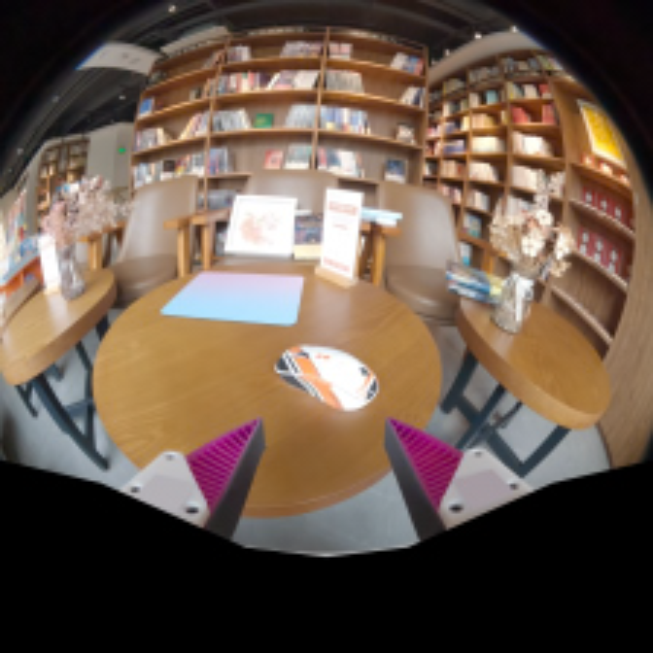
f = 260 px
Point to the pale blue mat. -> 234,298
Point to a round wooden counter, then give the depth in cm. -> 176,395, 25.9 cm
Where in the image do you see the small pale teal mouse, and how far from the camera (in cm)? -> I can't see the small pale teal mouse here.
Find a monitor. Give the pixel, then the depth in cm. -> I can't answer that: there isn't a monitor in the photo.
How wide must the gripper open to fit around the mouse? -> Around 6.6 cm across.
